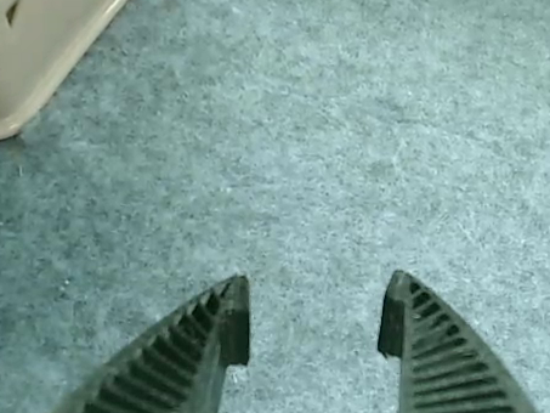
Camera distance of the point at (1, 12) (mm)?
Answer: 168 millimetres
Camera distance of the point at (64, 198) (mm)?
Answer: 204 millimetres
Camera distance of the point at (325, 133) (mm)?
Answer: 235 millimetres
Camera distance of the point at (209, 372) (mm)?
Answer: 102 millimetres
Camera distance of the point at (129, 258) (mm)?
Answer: 202 millimetres
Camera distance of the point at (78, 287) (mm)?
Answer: 196 millimetres
